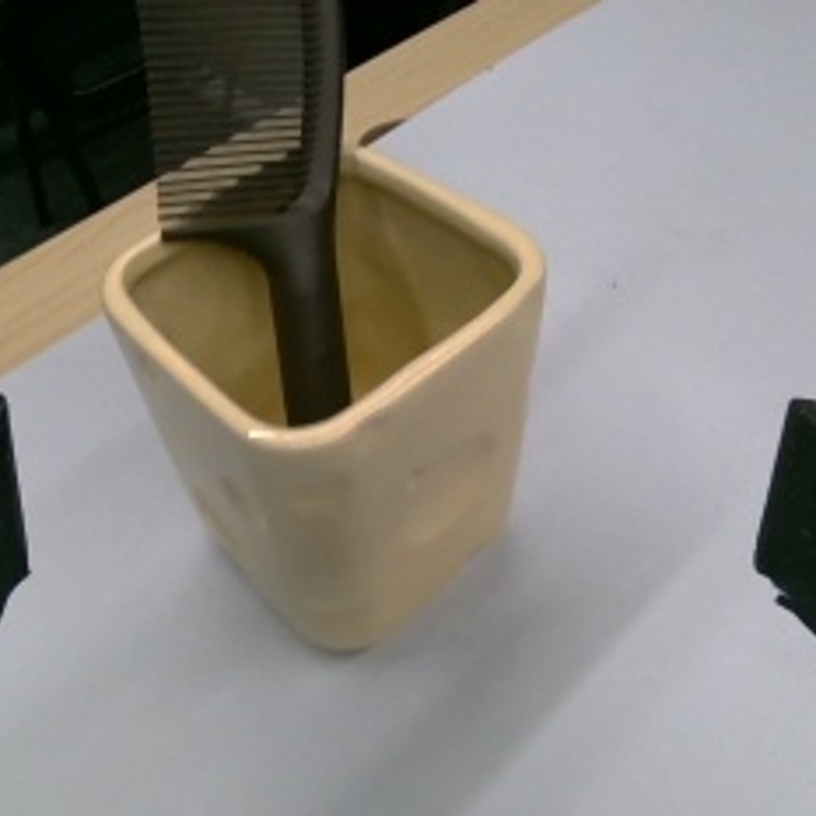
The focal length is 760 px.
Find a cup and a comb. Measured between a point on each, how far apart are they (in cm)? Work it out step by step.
Cup: at (355, 502), depth ≈ 15.9 cm
Comb: at (246, 61), depth ≈ 16.7 cm
Gap across the image ≈ 9.9 cm
Depth gap = 16.7 - 15.9 = 0.8 cm
Distance = sqrt(gap across the image^2 + depth gap^2) = sqrt(9.9^2 + 0.8^2) = 9.9 cm
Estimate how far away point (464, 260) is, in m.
0.19
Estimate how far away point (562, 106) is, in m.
0.40
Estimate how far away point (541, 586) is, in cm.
23.4
